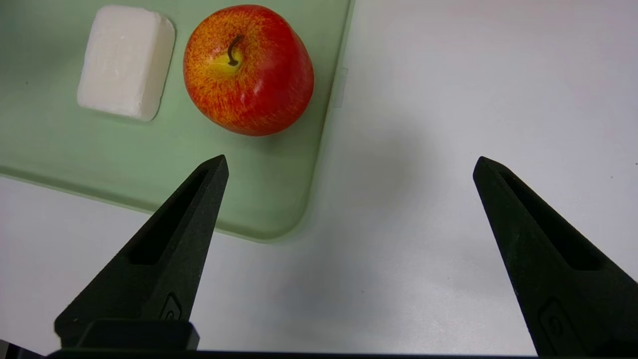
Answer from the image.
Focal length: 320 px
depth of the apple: 181 mm.
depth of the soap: 249 mm.
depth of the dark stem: 192 mm.
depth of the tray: 275 mm.
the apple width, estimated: 73 mm.
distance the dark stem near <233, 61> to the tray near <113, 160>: 160 mm.
